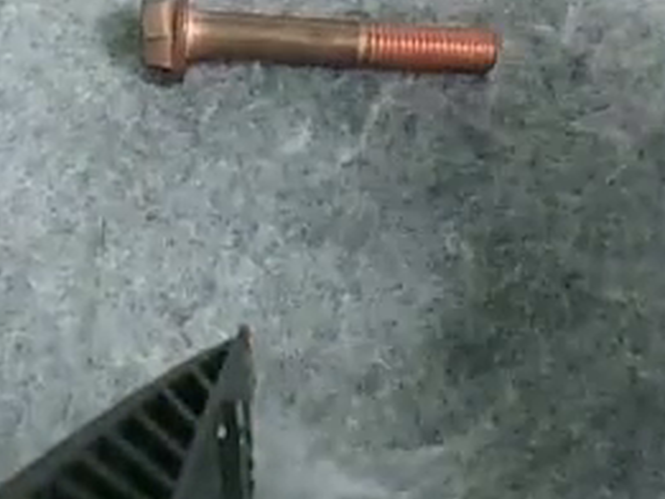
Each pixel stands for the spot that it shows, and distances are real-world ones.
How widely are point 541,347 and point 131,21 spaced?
4.37 inches

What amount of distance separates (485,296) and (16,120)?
0.103 metres

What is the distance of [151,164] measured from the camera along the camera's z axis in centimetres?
23.5

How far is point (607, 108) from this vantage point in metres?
0.244

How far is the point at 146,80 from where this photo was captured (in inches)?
9.54

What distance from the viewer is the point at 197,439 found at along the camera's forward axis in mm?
115

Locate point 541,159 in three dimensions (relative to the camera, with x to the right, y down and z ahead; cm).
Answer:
(4.4, -1.9, 23.9)

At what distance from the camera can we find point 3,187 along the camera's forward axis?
0.232m

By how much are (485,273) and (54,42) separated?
0.104 m

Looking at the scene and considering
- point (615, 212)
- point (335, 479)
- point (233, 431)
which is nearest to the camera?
point (233, 431)

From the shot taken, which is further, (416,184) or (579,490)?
(416,184)

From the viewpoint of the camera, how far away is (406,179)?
0.236 m

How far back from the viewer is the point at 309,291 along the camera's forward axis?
226mm

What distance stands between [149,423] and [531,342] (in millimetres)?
123

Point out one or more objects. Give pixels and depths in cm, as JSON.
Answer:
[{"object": "loose bolt", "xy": [319, 42], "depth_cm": 23.9}]

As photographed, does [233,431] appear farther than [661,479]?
No

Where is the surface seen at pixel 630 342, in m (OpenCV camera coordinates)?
(0.058, 0.018, 0.225)

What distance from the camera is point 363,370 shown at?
22.0cm
